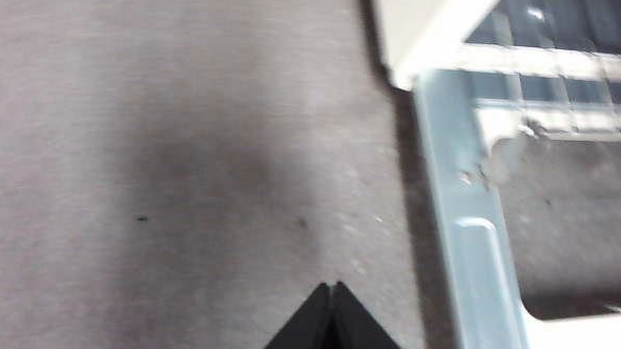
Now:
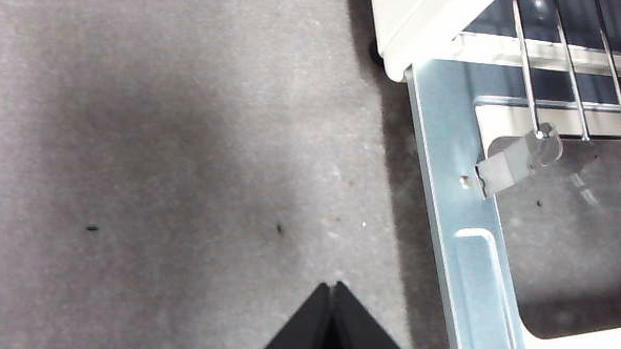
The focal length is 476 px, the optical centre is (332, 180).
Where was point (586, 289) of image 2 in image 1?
[597, 283]
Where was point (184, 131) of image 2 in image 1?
[219, 138]
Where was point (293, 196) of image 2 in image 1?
[314, 193]
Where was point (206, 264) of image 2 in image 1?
[237, 251]
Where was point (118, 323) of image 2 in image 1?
[162, 299]
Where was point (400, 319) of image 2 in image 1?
[414, 306]
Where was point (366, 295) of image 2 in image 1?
[381, 284]
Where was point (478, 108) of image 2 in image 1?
[480, 111]
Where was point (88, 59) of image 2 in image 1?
[140, 78]
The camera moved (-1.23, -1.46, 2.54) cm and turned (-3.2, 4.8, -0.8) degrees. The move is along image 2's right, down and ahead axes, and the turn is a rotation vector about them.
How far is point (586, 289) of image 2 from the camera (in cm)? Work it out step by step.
Match in image 1: (597, 283)
Lens distortion: small
With the camera's turn undone = (597, 283) rotated by (3.2, -4.8, 0.8) degrees = (543, 255)
Parallax in x = 543 - 586 = -43 px
Pixels from centre = 543 - 332 = 211 px
Depth = (focal length * move right - pixels from centre * move ahead) / parallax = (476 * (-1.23) - 211 * 2.54) / (-43) = (-585.48 - 535.94) / (-43) = -1121.42 / (-43) = 26.1 cm
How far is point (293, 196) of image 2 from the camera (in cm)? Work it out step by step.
Match in image 1: (314, 193)
Lens distortion: small
With the camera's turn undone = (314, 193) rotated by (3.2, -4.8, 0.8) degrees = (274, 166)
Parallax in y = 166 - 196 = -30 px
Pixels from centre = 166 - 180 = -14 px
Depth = (focal length * move down - pixels from centre * move ahead) / parallax = (476 * (-1.46) - (-14) * 2.54) / (-30) = (-694.96 - (-35.56)) / (-30) = -659.4 / (-30) = 22.0 cm
